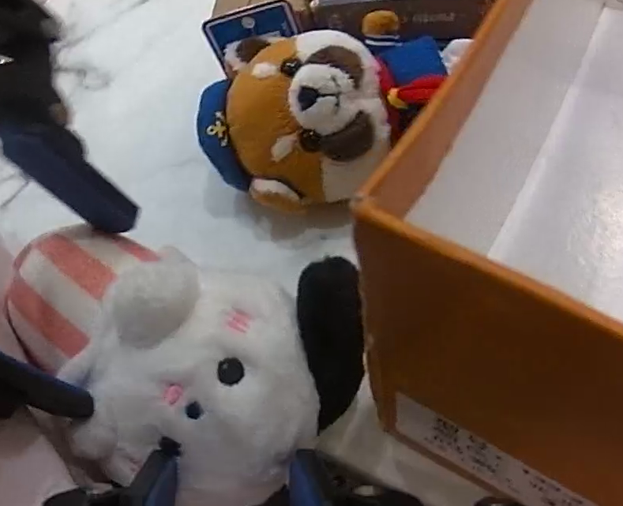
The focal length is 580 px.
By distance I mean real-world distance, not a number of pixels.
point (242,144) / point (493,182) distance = 99 millimeters
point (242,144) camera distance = 228 millimeters
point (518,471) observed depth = 142 millimeters
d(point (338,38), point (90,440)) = 177 millimeters
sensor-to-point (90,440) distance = 145 millimeters
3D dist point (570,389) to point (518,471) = 54 millimeters
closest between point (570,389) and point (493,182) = point (570,389)
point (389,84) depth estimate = 225 millimeters
